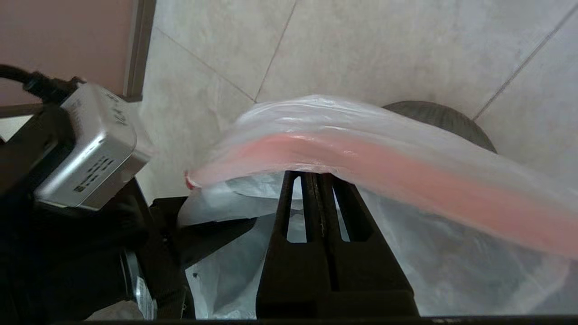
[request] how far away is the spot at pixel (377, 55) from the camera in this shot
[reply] I'd estimate 41.1 cm.
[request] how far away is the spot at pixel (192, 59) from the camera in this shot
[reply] I'd estimate 59.6 cm.
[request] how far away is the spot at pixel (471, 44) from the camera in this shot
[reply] I'd estimate 35.1 cm.
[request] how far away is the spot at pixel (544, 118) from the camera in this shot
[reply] I'd estimate 33.2 cm.
